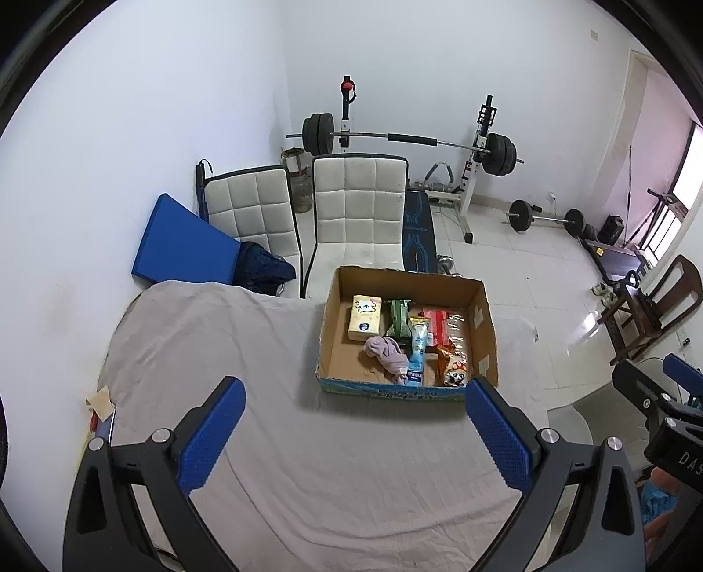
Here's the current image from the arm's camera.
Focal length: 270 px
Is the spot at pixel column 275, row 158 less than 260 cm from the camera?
yes
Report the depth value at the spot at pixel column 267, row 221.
roughly 103.4 cm
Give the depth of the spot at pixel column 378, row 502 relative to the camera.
roughly 37.4 cm
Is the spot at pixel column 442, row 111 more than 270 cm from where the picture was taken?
no
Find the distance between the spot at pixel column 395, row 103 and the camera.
roughly 153.5 cm
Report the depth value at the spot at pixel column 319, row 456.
roughly 42.5 cm
